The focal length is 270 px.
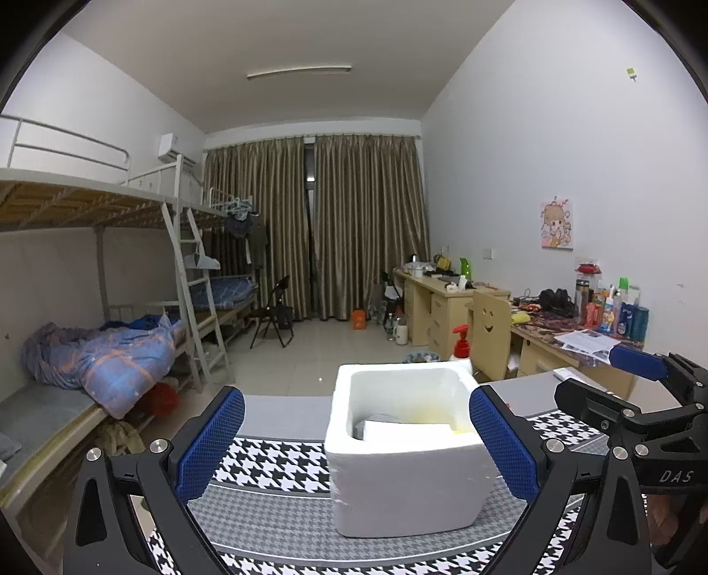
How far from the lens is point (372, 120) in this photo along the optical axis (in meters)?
3.437

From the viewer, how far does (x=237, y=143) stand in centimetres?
333.9

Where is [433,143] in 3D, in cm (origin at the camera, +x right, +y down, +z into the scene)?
(105.5, -224.2, 312.5)

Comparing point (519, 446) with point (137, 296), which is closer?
point (519, 446)

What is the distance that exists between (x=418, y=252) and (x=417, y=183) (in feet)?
3.447

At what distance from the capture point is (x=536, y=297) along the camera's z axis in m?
1.477

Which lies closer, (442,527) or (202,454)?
(202,454)

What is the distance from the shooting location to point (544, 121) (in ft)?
3.726

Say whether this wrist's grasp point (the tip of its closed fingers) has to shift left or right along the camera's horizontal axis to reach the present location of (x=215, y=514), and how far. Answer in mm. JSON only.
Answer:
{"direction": "left", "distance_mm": 190}

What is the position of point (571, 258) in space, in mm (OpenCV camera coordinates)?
(1252, -286, 1209)

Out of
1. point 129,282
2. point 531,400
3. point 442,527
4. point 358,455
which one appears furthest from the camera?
point 129,282

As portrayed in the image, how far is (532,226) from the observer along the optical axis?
1.540 metres

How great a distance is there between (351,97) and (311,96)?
532mm

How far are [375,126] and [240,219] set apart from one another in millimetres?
2480

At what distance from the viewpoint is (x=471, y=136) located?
2127 millimetres

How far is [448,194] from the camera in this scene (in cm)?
293.7

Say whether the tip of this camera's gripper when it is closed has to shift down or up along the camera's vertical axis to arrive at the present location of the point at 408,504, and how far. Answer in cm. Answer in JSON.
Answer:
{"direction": "down", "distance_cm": 16.3}

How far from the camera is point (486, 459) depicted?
0.205 meters

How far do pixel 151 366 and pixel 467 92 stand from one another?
342.4cm

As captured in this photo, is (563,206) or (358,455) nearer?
(358,455)

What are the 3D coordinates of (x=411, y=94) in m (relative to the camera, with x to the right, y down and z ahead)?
(0.720, -2.802, 2.715)

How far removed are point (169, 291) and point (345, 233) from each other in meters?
2.490

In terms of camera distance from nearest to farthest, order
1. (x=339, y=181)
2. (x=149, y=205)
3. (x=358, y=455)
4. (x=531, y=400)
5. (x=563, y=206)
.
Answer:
(x=358, y=455), (x=531, y=400), (x=563, y=206), (x=149, y=205), (x=339, y=181)

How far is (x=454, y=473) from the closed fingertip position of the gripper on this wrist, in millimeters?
169

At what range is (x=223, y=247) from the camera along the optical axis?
364.1 cm

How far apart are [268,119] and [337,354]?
3552 millimetres

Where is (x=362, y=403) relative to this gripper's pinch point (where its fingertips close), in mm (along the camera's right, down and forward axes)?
(8, 97, 230)
